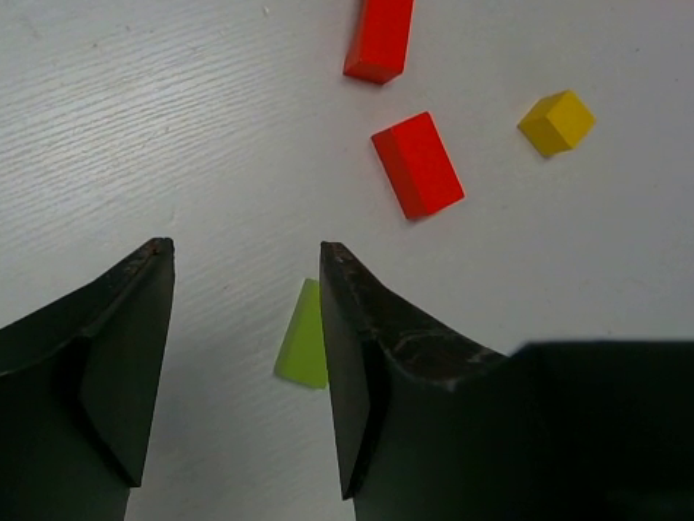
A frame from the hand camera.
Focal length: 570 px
Would the centre of the photo get closer to the yellow cube at column 559, row 121 if the yellow cube at column 559, row 121 were nudged slightly rightward?
no
With the gripper at the image centre, which of its sides is more likely to bump the yellow cube at column 559, row 121, right or left?
right
